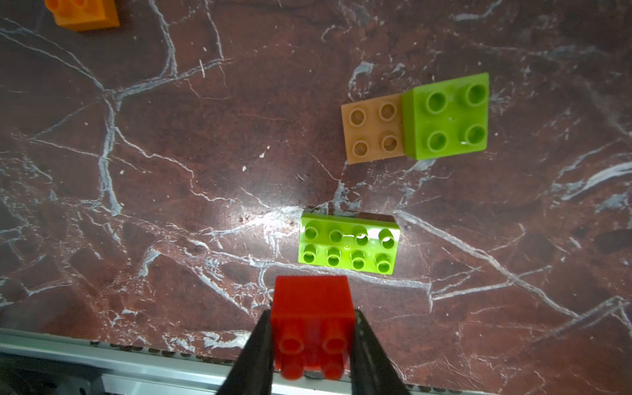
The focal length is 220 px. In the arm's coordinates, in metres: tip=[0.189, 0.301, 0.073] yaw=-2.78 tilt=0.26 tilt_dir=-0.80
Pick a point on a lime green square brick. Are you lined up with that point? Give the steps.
Lime green square brick: at (339, 242)
Spot straight below the gripper: (312, 320)
Gap right in the image ~ 0.012 m
Gap up in the image ~ 0.012 m
Image right, in the arm's axes = (cos(yaw), sin(yaw)) = (cos(-2.78), sin(-2.78)) = (-0.935, -0.354)
Image up, in the arm's axes = (-sin(yaw), cos(yaw)) = (0.354, -0.935)
Move = gap right * image right + gap up * image up = 0.012 * (-0.935, -0.354) + 0.012 * (0.354, -0.935) = (-0.007, -0.015) m
Goal = tip + move = (0.189, 0.301) + (-0.007, -0.015) = (0.182, 0.286) m
Distance to move = sqrt((-0.007)**2 + (-0.015)**2) = 0.017 m
Lined up (within 0.02 m)? 0.017 < 0.02, so yes
